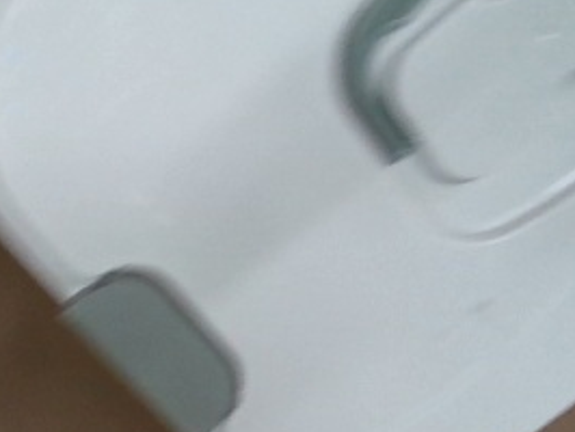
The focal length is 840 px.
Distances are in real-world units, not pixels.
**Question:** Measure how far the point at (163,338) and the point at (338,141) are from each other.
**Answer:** 3.2 inches

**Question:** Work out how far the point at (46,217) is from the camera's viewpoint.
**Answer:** 9.9 inches

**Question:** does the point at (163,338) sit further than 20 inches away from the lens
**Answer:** No

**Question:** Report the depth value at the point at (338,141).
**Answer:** 10.7 inches

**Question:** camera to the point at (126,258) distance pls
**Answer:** 10.2 inches

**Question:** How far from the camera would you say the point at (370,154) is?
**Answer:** 10.8 inches

